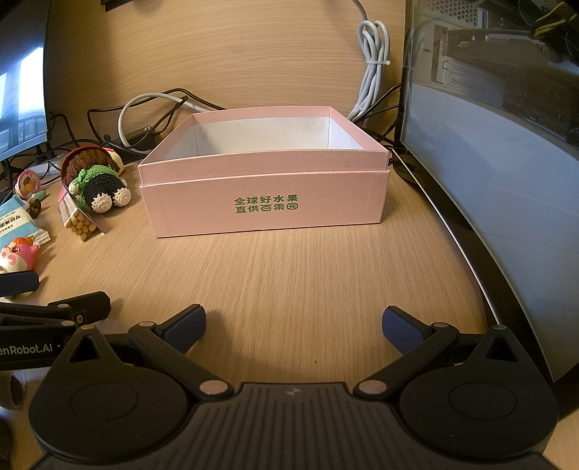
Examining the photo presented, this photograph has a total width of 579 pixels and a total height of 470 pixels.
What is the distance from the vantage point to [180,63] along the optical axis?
0.334m

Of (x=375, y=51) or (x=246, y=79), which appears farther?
(x=246, y=79)

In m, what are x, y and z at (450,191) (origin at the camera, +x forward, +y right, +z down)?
(0.200, 0.133, -0.048)

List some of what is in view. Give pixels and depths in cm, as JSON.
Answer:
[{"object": "open pink box", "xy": [260, 203], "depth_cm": 20.5}]

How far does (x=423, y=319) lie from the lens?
0.155 meters

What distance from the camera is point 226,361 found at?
0.440 feet

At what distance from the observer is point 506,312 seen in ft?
0.362

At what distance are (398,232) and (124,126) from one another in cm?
49.5

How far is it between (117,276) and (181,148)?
0.550ft

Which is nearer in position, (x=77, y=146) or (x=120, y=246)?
(x=120, y=246)

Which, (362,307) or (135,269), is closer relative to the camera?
(362,307)

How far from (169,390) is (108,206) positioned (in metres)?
0.259

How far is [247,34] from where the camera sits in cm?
30.9

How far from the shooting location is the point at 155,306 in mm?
160

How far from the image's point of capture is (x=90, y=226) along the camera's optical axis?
0.212 metres

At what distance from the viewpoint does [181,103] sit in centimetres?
35.9

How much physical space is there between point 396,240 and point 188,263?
168 millimetres

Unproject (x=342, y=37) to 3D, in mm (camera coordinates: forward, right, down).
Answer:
(304, 70, -305)
